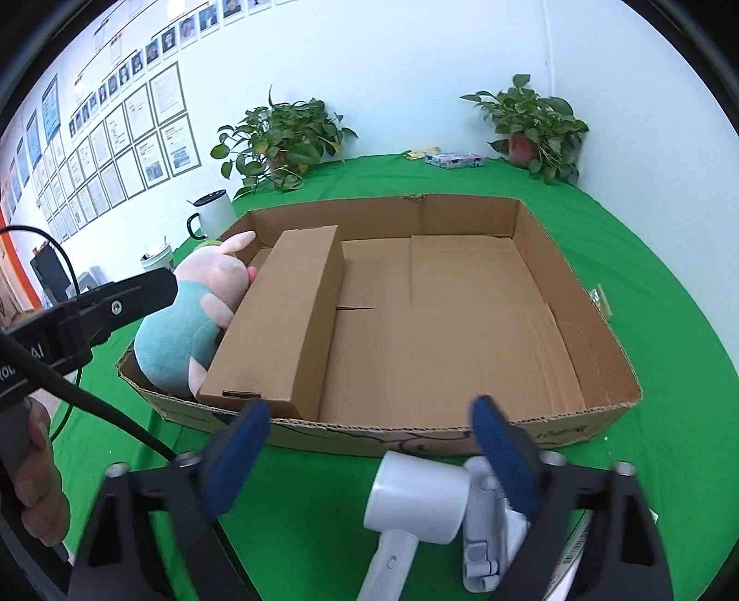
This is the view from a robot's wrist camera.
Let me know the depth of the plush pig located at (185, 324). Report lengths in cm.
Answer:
Estimated at 22.9 centimetres.
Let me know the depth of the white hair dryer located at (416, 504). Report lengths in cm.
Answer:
Estimated at 14.8 centimetres.
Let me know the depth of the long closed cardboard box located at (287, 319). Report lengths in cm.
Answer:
Estimated at 25.5 centimetres.
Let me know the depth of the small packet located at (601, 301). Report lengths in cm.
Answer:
Estimated at 31.1 centimetres.
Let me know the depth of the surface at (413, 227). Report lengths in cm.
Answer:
Estimated at 46.6 centimetres.
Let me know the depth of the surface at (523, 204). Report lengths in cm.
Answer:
Estimated at 38.5 centimetres.
